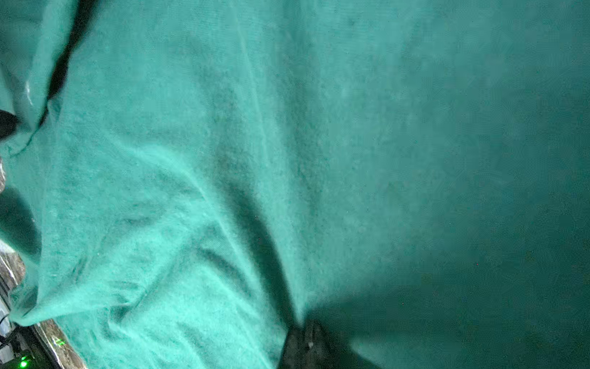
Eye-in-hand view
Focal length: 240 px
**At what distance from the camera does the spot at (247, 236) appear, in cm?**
The depth is 9.4cm.

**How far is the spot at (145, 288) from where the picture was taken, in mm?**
Around 148mm.

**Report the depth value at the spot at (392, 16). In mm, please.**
Approximately 59mm.

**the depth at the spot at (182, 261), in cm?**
Its depth is about 11.8cm.

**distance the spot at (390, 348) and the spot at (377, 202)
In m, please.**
Just about 0.046m.

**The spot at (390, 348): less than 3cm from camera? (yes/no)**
no

